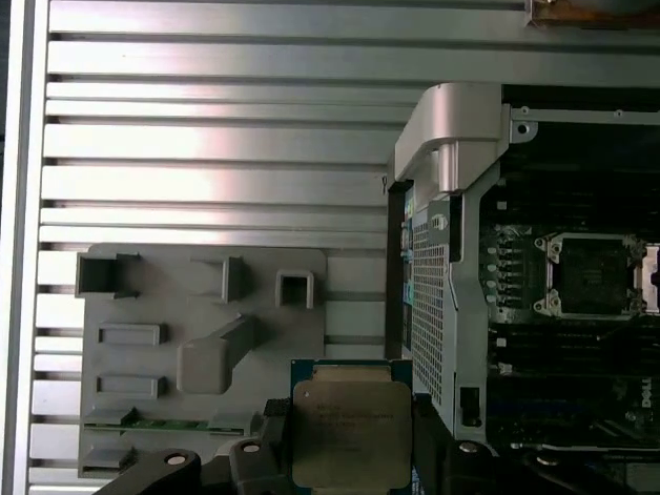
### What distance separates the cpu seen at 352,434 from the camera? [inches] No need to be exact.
6

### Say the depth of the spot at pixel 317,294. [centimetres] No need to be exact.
38

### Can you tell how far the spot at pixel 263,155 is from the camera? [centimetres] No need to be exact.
39

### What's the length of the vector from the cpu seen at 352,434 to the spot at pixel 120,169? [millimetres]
345

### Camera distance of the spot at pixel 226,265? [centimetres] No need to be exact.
34

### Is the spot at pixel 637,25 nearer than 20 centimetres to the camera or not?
no

